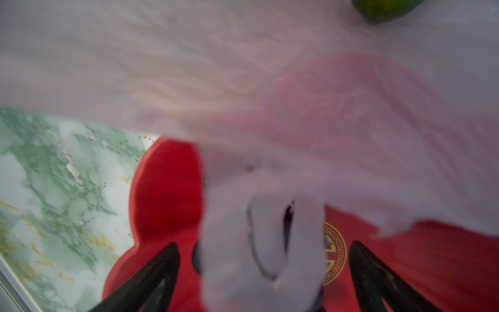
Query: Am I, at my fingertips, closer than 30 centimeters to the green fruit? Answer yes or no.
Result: yes
